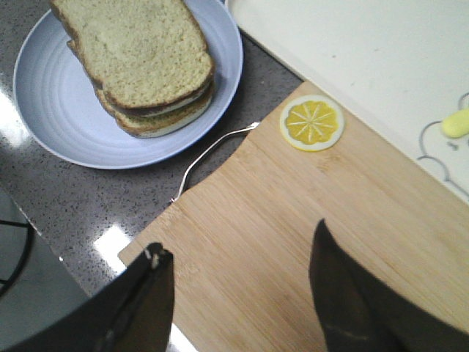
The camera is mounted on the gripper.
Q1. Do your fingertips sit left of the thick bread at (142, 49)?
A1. no

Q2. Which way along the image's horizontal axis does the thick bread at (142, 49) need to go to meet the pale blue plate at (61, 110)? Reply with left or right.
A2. left

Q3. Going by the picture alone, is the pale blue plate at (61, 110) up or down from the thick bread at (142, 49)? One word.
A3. down

